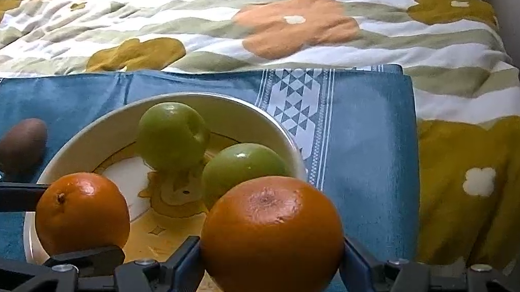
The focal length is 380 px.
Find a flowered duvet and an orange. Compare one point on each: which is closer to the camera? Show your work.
Flowered duvet: pixel (239, 9), depth ≈ 86.8 cm
Orange: pixel (273, 232), depth ≈ 11.7 cm
Compare the depths: 11.7 < 86.8
Closer to the camera: orange
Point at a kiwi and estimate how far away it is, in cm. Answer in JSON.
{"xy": [22, 147], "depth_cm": 29.0}
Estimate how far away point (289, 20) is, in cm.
80.8
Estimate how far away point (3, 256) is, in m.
0.24
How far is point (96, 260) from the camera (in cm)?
16.0
